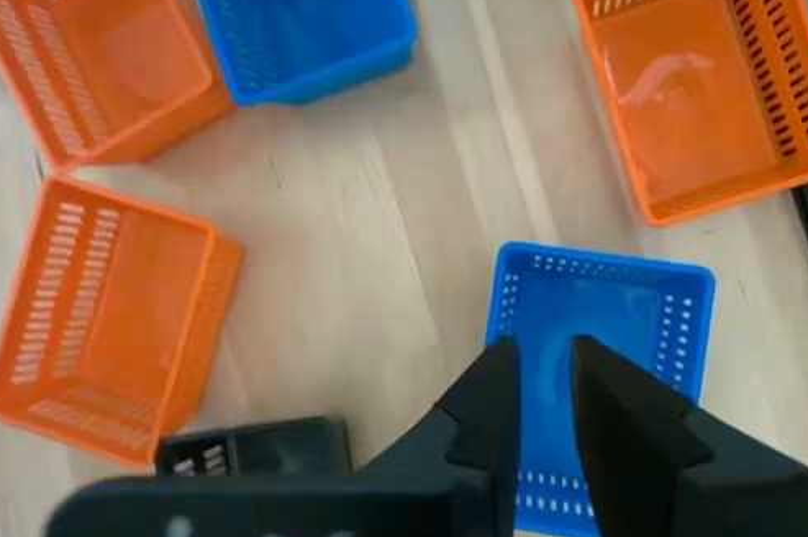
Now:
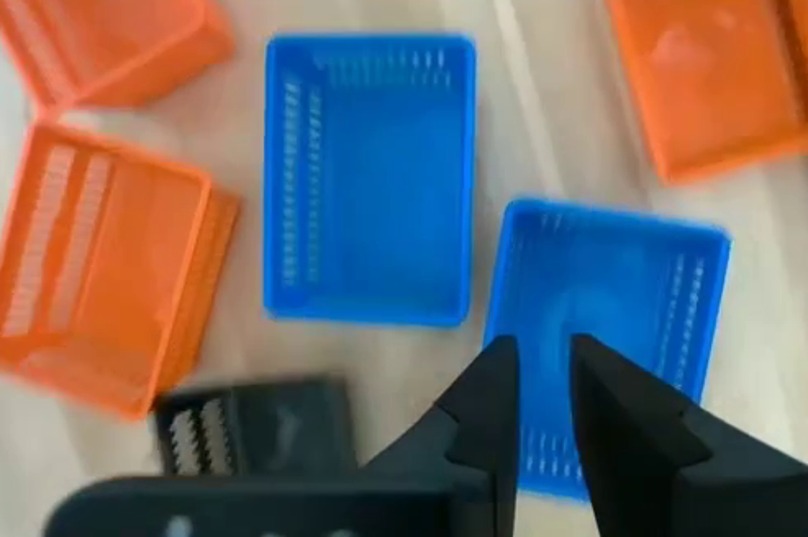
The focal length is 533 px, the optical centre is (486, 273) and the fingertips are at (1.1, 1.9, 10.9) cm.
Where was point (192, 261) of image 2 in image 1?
[197, 307]
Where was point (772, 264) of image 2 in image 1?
[759, 301]
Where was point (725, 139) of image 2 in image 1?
[706, 182]
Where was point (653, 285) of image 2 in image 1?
[643, 323]
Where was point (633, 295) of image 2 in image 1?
[625, 333]
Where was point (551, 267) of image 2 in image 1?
[545, 307]
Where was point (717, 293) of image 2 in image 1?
[704, 331]
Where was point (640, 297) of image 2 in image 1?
[631, 334]
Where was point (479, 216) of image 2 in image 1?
[472, 262]
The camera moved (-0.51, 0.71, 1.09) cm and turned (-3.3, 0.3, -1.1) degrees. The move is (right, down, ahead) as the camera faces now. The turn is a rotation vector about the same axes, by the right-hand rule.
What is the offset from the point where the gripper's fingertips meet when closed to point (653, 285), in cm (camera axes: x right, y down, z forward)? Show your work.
Match in image 1: (643, 323)
Lens distortion: small
Corrected for the turn = (643, 323) rotated by (3.3, -0.3, 1.1) degrees = (639, 295)
Parallax in x = 639 - 653 = -14 px
Pixels from centre = 639 - 486 = 153 px
Depth = (focal length × move right - pixels from centre × move ahead) / parallax = (533 × (-0.51) - 153 × 1.09) / (-14) = (-271.83 - 166.77) / (-14) = -438.6 / (-14) = 31.3 cm
Right of the camera = (x - centre x) × depth / focal length = (653 - 486) × 31.3 / 533 = 9.8 cm
Down from the camera = (y - centre y) × depth / focal length = (285 - 273) × 31.3 / 533 = 0.7 cm
Offset = (right, down, depth) - fingertips = (9.8, 0.7, 31.3) - (1.1, 1.9, 10.9) = (8.7, -1.2, 20.4) cm
Between the fingers? no
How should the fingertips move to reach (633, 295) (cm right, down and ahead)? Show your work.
Match in image 1: (625, 333)
Lens distortion: small
Corrected for the turn = (625, 333) rotated by (3.3, -0.3, 1.1) degrees = (620, 305)
Parallax in x = 620 - 633 = -13 px
Pixels from centre = 620 - 486 = 134 px
Depth = (focal length × move right - pixels from centre × move ahead) / parallax = (533 × (-0.51) - 134 × 1.09) / (-13) = (-271.83 - 146.06) / (-13) = -417.89 / (-13) = 32.1 cm
Right of the camera = (x - centre x) × depth / focal length = (633 - 486) × 32.1 / 533 = 8.9 cm
Down from the camera = (y - centre y) × depth / focal length = (295 - 273) × 32.1 / 533 = 1.3 cm
Offset = (right, down, depth) - fingertips = (8.9, 1.3, 32.1) - (1.1, 1.9, 10.9) = (7.8, -0.6, 21.2) cm
Between the fingers? no
